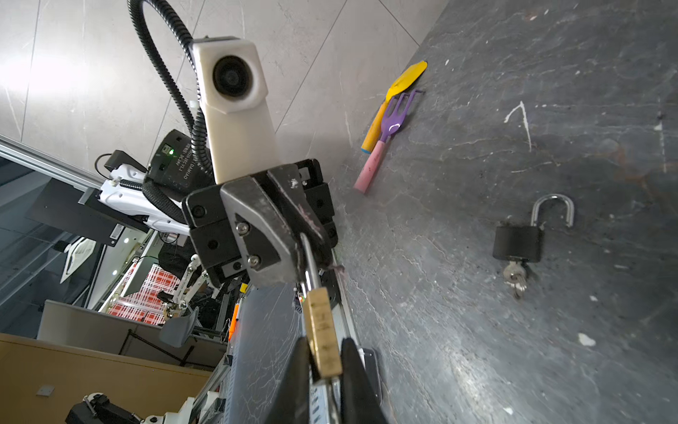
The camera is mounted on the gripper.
camera-nearest of point (305, 231) and the brass padlock at pixel (322, 333) = the brass padlock at pixel (322, 333)
point (355, 172) observed depth = 55 centimetres
camera distance point (365, 343) minus point (581, 131) = 10 centimetres
depth of point (209, 69) = 12 centimetres
measured depth of point (444, 308) = 26 centimetres
